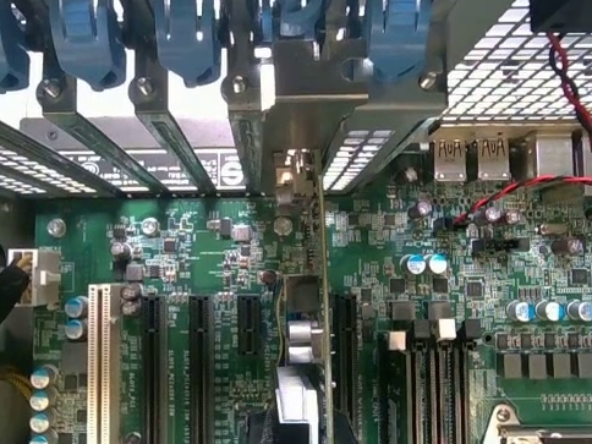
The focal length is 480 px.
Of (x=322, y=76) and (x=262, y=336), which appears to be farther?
(x=262, y=336)

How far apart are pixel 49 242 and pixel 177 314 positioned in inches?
2.60

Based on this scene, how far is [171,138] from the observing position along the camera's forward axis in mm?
128

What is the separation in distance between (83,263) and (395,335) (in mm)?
136

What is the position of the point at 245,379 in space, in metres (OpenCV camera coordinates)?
(-0.022, 0.069, 0.205)

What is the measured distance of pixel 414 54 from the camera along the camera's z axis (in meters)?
0.097

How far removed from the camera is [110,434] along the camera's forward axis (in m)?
0.187

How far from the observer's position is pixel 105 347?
190 mm

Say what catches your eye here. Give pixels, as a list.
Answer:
- gpu (308, 312)

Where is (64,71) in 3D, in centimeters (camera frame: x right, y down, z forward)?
(-5.1, -3.3, 10.3)

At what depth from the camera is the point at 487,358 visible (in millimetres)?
212

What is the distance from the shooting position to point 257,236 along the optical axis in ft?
0.696

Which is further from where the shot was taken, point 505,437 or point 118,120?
point 505,437

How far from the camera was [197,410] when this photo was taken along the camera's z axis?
20.0cm

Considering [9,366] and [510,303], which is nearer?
[9,366]

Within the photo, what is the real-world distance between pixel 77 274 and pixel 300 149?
12.5 centimetres

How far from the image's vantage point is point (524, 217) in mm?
219

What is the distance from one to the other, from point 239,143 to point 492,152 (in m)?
0.121
